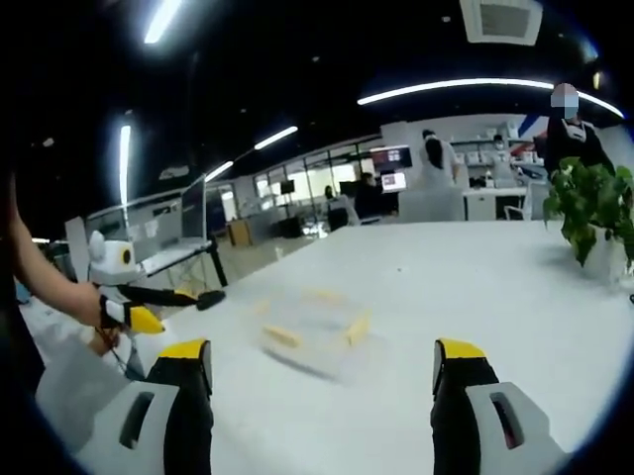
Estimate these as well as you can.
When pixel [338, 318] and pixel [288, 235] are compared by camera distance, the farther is pixel [288, 235].
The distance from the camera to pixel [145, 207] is 151 in.
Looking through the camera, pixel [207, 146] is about 150 in away.
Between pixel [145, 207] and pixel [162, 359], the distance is 228 in.
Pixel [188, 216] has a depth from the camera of 30 in.
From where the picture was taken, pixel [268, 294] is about 22 in away.
